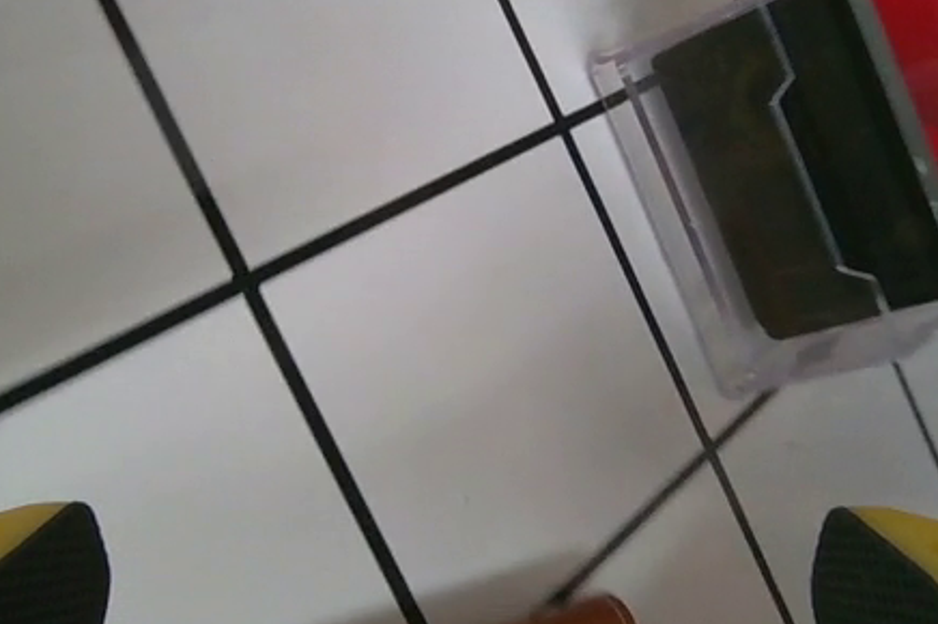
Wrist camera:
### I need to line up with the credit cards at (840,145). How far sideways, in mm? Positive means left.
-99

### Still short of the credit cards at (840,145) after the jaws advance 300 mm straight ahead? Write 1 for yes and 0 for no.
0

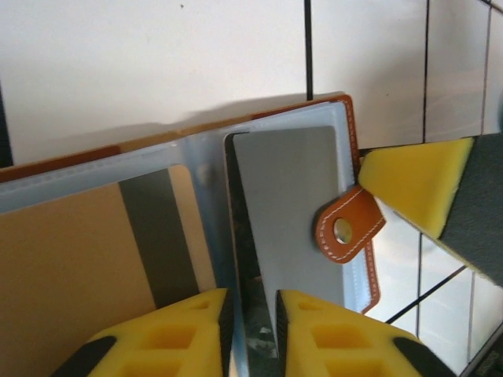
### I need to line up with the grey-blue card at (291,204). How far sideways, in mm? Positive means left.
-13

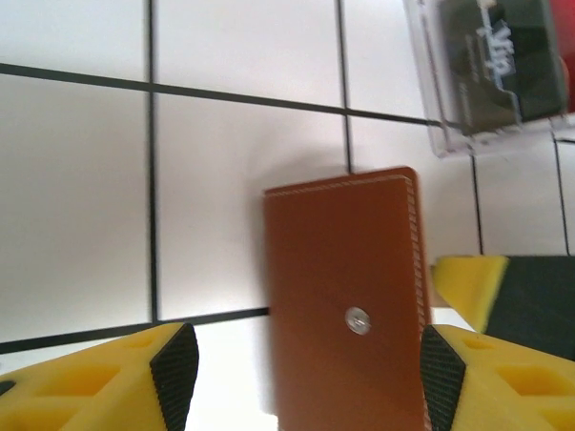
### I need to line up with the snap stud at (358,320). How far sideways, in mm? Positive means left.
-18

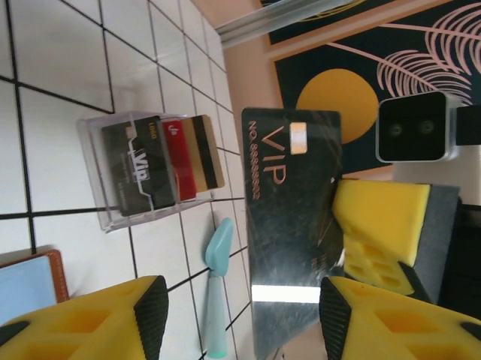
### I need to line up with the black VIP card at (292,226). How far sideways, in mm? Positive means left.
-18

